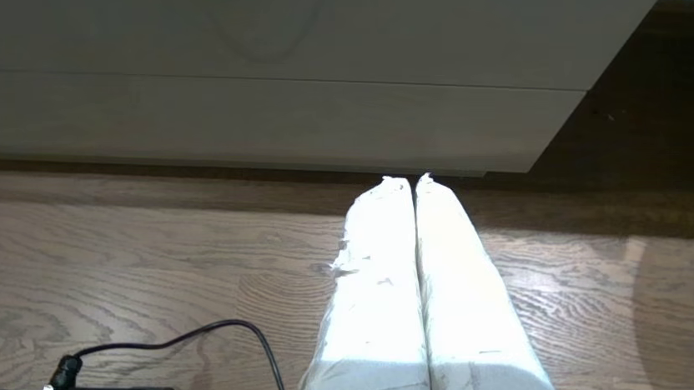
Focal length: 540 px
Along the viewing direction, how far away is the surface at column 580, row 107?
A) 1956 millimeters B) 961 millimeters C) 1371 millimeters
B
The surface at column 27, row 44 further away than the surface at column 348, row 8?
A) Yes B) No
A
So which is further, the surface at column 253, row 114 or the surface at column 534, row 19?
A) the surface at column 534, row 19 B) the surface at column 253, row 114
B
